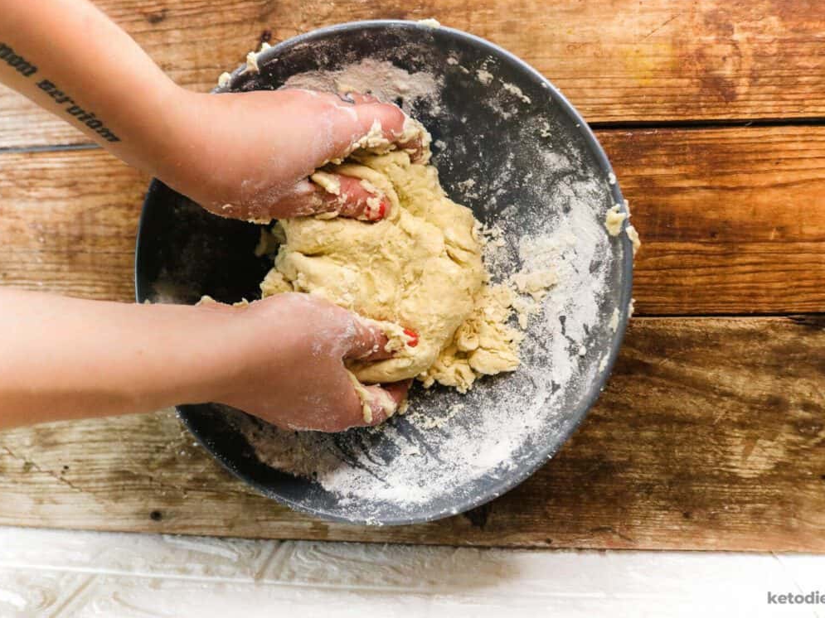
<question>Width of the black mixing bowl please. (in inches)</question>
<answer>approx. 11.8 in</answer>
